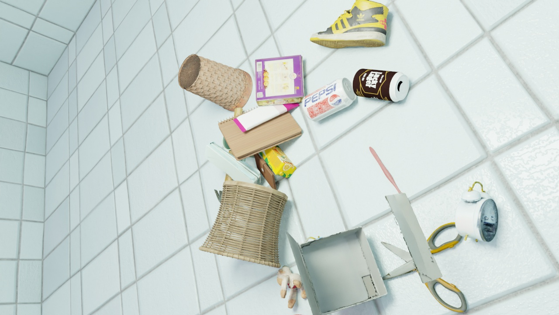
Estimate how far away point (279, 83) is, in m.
1.199
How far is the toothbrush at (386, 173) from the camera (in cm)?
96.3
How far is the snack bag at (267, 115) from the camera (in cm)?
121.4
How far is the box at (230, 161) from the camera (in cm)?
124.8
